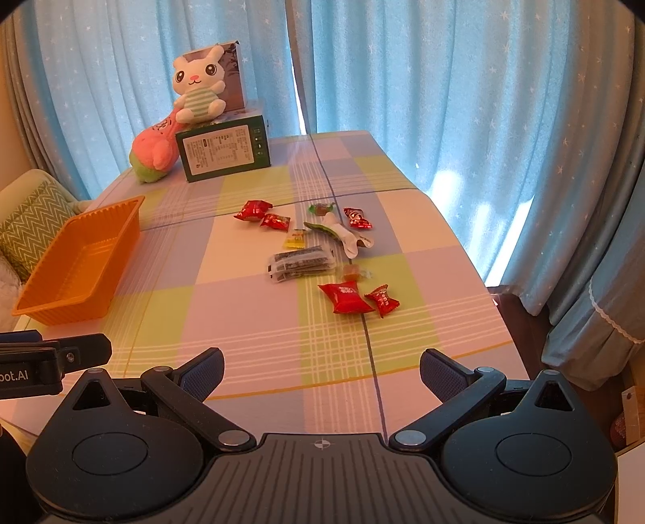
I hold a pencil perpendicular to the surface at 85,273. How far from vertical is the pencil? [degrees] 1
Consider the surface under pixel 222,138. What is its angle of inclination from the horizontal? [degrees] 86
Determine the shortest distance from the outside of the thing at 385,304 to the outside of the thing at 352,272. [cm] 3.4
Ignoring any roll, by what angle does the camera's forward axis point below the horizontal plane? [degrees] 42
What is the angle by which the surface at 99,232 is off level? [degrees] 74
